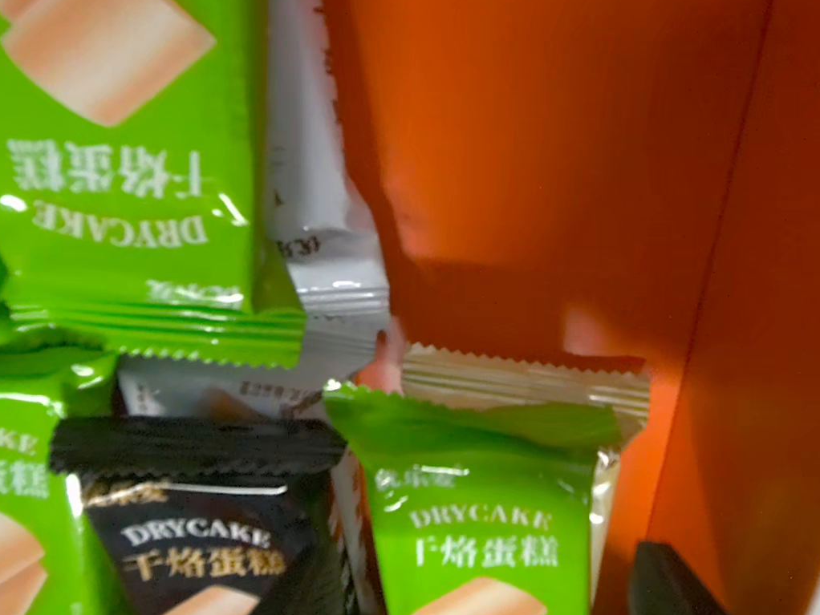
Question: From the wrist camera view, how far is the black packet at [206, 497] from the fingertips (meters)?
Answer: 0.052

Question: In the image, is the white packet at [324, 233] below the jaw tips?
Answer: no

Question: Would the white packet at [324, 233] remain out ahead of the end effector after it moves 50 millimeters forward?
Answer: no

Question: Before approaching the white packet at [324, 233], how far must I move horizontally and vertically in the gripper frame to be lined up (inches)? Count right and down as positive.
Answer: -1.2, -1.8

